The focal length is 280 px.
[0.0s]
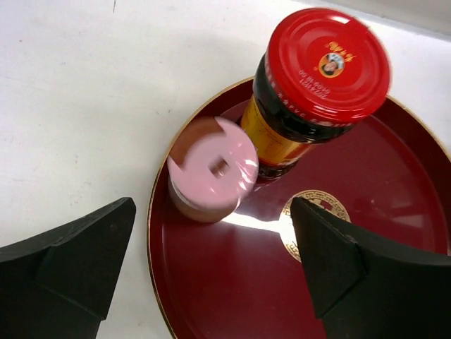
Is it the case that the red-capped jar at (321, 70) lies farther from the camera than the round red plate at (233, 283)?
no
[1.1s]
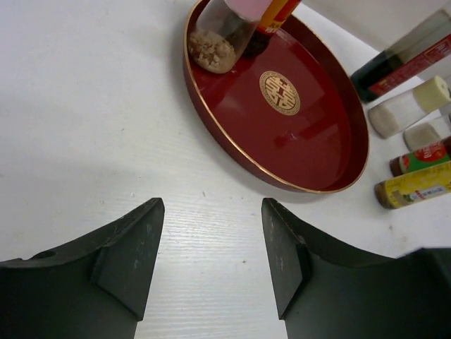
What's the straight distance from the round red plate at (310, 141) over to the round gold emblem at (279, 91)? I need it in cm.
about 8.0 centimetres
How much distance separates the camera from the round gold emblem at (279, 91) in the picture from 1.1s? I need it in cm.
about 37.4 centimetres
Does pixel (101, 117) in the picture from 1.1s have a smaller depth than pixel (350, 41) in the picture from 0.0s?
no
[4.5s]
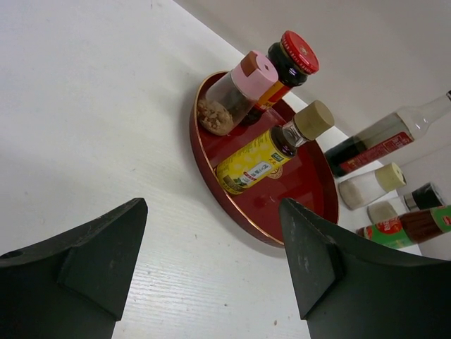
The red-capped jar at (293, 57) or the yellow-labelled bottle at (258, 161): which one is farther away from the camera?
the red-capped jar
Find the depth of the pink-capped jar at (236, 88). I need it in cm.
about 32.6 centimetres
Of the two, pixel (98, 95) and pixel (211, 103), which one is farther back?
pixel (211, 103)
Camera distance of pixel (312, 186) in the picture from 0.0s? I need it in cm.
about 26.5 centimetres
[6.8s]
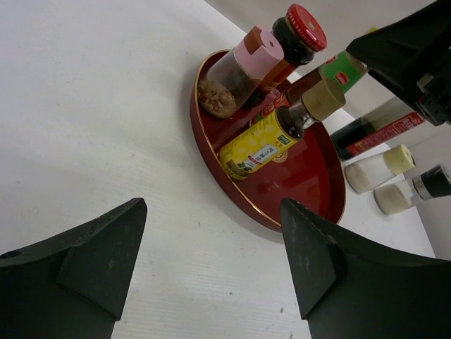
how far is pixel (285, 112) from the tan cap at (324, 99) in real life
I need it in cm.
about 3.9 centimetres
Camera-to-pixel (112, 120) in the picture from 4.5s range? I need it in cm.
about 28.8 centimetres
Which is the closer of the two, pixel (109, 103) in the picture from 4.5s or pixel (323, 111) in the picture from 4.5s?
pixel (323, 111) in the picture from 4.5s
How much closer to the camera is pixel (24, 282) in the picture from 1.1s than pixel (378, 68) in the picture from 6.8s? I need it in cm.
18.1 centimetres
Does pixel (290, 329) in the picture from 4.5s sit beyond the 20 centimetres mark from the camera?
yes
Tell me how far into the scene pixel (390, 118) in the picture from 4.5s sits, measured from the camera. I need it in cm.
about 48.6 centimetres
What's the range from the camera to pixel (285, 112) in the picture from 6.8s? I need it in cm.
about 25.2 centimetres
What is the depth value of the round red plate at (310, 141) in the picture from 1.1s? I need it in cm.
about 36.7 centimetres
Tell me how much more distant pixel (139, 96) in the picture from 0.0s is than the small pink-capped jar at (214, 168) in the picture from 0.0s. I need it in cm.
about 12.2 centimetres
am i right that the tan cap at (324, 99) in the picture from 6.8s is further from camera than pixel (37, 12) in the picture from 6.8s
no
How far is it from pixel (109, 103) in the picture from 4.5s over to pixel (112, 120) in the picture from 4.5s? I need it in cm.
about 2.2 centimetres
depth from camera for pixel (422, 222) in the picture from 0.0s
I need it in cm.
about 27.1 centimetres
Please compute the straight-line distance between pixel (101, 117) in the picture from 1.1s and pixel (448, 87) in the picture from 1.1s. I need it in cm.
about 50.0 centimetres
